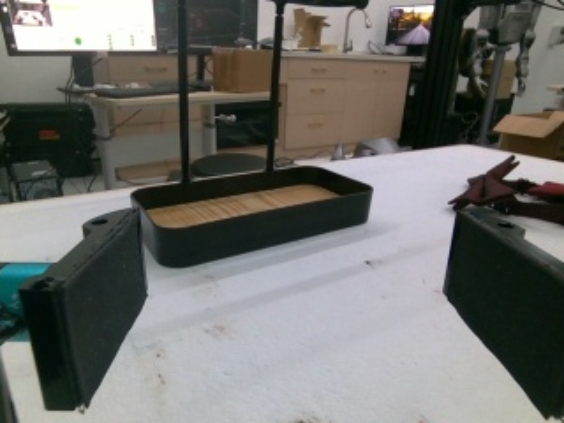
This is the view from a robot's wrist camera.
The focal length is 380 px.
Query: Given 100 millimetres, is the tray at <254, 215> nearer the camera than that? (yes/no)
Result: No.
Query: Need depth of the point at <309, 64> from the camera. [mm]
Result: Close to 2963 millimetres.
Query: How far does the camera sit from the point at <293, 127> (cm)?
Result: It's roughly 308.1 centimetres from the lens.
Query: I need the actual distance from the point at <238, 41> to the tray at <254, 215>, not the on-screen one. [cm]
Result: It comes to 185.9 centimetres.
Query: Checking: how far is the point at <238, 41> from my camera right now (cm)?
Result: 191.3 centimetres from the camera.
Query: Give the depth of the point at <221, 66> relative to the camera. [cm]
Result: About 165.5 centimetres.
